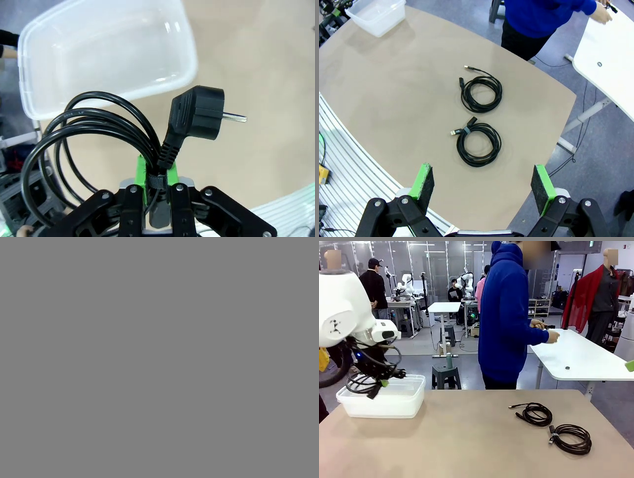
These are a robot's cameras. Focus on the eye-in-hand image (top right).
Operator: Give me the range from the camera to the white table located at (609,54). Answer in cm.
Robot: Looking through the camera, the white table located at (609,54) is about 73 centimeters away.
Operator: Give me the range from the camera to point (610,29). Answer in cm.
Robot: Looking through the camera, point (610,29) is about 82 centimeters away.
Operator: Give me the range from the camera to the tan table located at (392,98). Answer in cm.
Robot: Looking through the camera, the tan table located at (392,98) is about 55 centimeters away.
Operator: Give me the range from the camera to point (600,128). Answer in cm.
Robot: Looking through the camera, point (600,128) is about 155 centimeters away.
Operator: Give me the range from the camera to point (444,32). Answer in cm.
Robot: Looking through the camera, point (444,32) is about 66 centimeters away.
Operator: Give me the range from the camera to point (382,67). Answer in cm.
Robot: Looking through the camera, point (382,67) is about 59 centimeters away.
